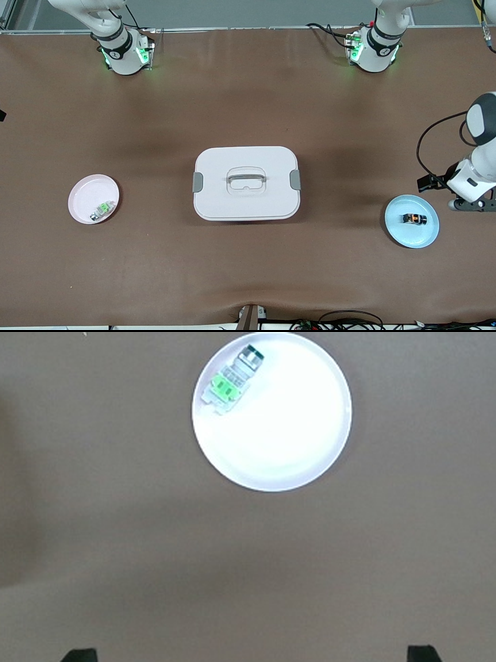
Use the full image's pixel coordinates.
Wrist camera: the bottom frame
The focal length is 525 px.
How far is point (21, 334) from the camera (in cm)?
61.5
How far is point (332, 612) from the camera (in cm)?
64.7
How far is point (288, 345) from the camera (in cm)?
60.5
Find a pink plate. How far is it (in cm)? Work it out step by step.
Location: (292, 431)
Edges: (191, 412), (351, 412)
Span in the image = 351 - 191 = 160 px
True span ≈ 18.7 cm
Depth = focal length · true span / span in the image = 525 · 18.7 / 160 = 61.4 cm
